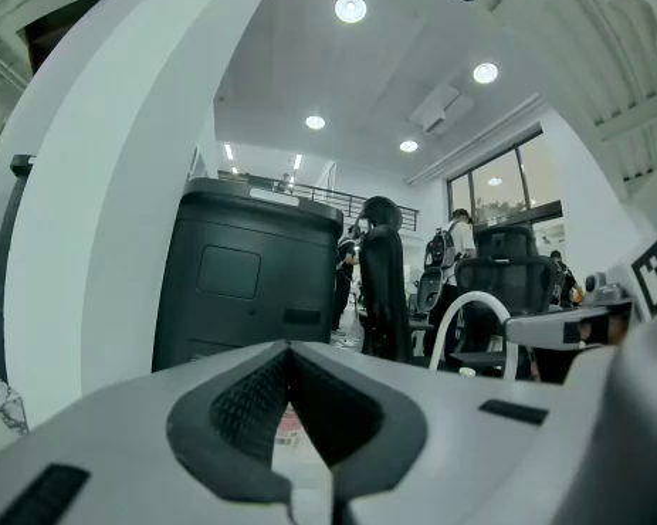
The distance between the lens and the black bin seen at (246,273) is 54 centimetres.
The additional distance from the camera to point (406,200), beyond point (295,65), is 332 centimetres.
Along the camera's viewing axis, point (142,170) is 25 centimetres out.
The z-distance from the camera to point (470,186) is 553 centimetres.
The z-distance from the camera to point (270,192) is 51 centimetres.
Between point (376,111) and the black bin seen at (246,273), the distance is 575 centimetres.
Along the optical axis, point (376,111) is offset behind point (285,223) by 402 centimetres.
